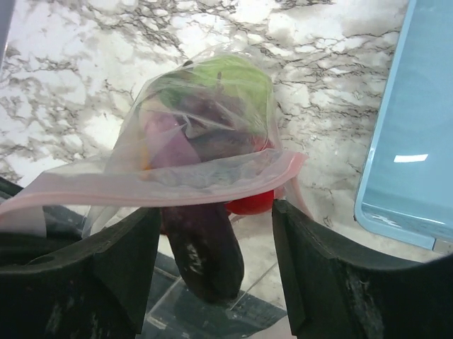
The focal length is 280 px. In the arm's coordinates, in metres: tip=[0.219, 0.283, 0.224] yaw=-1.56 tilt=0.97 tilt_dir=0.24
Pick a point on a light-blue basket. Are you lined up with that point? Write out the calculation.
Light-blue basket: pixel (405, 193)
Spot straight below the gripper: (278, 196)
Offset right in the image ≈ 0.140 m
Offset up in the image ≈ 0.001 m
Image right, in the arm's axes = (cos(yaw), sin(yaw)) = (cos(-1.56), sin(-1.56)) = (0.011, -1.000)
Image up, in the arm's axes = (-sin(yaw), cos(yaw)) = (1.000, 0.011)
Move = offset right * image right + offset up * image up = 0.140 * (0.011, -1.000) + 0.001 * (1.000, 0.011) = (0.003, -0.140) m
Goal = tip + move = (0.219, 0.283) + (0.003, -0.140) = (0.222, 0.143) m
Distance to move = sqrt(0.003^2 + (-0.140)^2) = 0.140 m
Lined up (within 0.02 m)? 0.140 >= 0.02, so no
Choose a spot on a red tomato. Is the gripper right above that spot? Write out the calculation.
Red tomato: pixel (241, 207)
Spot straight below the gripper: (278, 196)
Offset right in the image ≈ -0.021 m
Offset up in the image ≈ -0.009 m
Image right, in the arm's axes = (cos(yaw), sin(yaw)) = (cos(-1.56), sin(-1.56)) = (0.011, -1.000)
Image up, in the arm's axes = (-sin(yaw), cos(yaw)) = (1.000, 0.011)
Move = offset right * image right + offset up * image up = -0.021 * (0.011, -1.000) + (-0.009) * (1.000, 0.011) = (-0.009, 0.021) m
Goal = tip + move = (0.219, 0.283) + (-0.009, 0.021) = (0.210, 0.304) m
Distance to move = sqrt((-0.009)^2 + 0.021^2) = 0.023 m
Lined up (within 0.02 m)? 0.023 >= 0.02, so no
